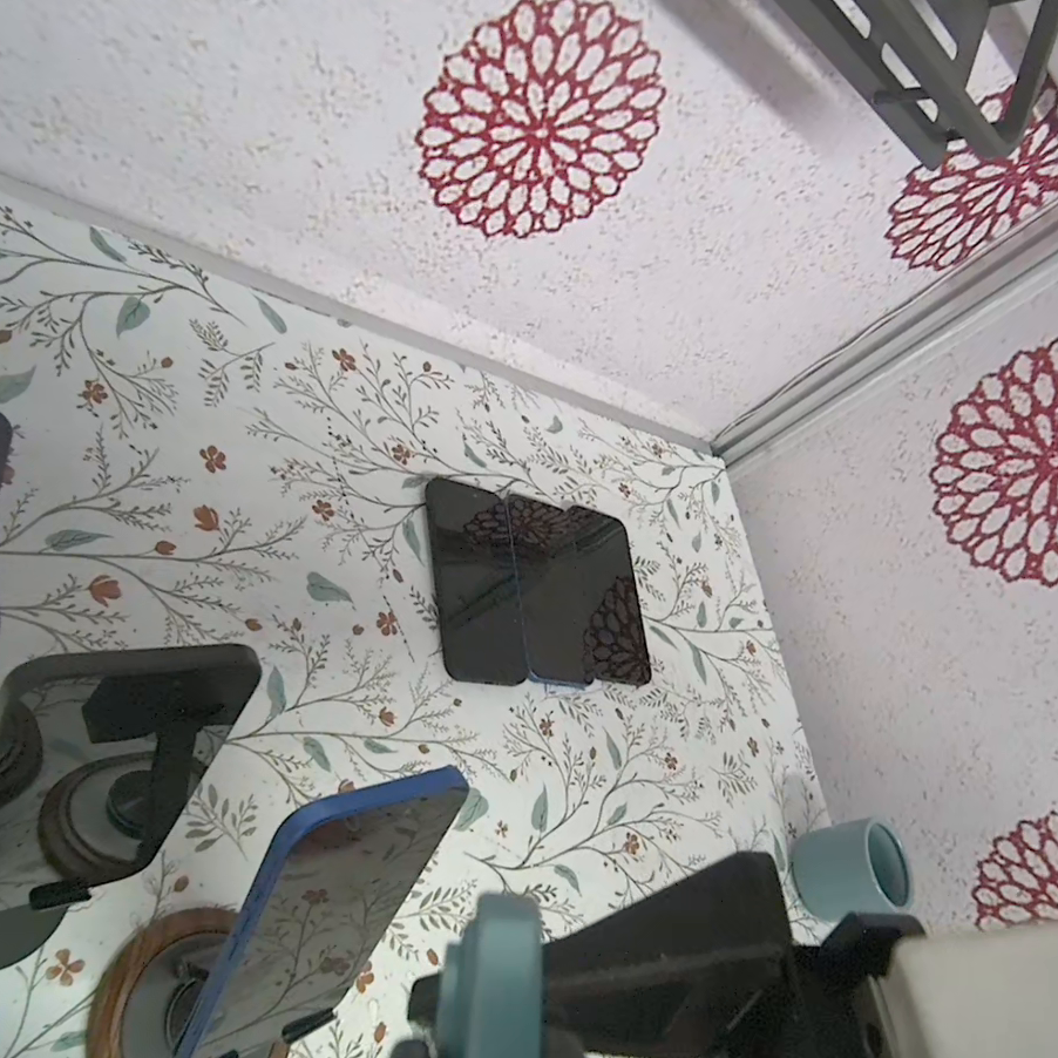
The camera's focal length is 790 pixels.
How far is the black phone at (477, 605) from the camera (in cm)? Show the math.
Physical size ≈ 14.3 cm
Endpoints: (463, 483), (487, 682)
Size in the image = √((487 − 463)² + (682 − 483)²) = 200 px
Depth = focal length × physical size / size in the image = 790 × 14.3 / 200 = 56.5 cm
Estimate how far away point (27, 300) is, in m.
0.43
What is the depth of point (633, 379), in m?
0.81
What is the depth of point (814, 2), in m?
0.39
